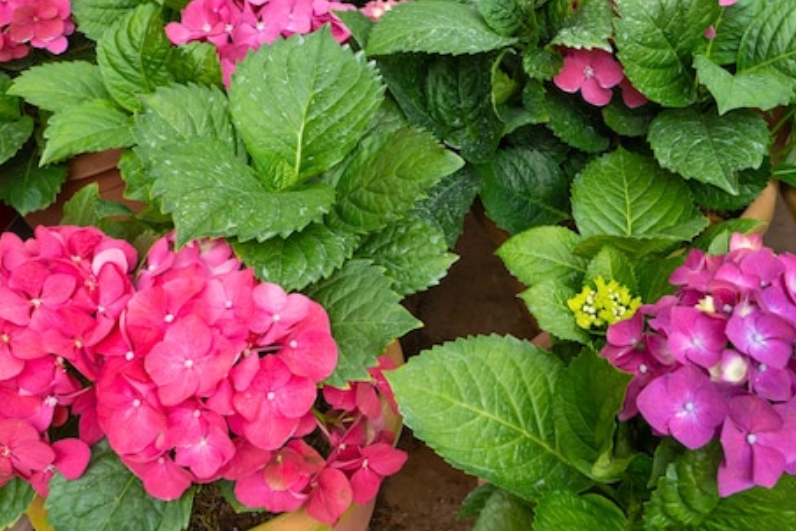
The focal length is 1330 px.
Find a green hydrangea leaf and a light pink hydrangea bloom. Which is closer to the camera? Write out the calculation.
Green hydrangea leaf: at (489, 412), depth ≈ 81.0 cm
Light pink hydrangea bloom: at (257, 14), depth ≈ 96.9 cm
Compare the depths: 81.0 < 96.9
Closer: green hydrangea leaf
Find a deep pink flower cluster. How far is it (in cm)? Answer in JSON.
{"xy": [749, 364], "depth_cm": 68.1}
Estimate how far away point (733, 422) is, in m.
0.68
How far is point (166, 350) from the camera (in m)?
0.72
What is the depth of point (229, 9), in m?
0.96
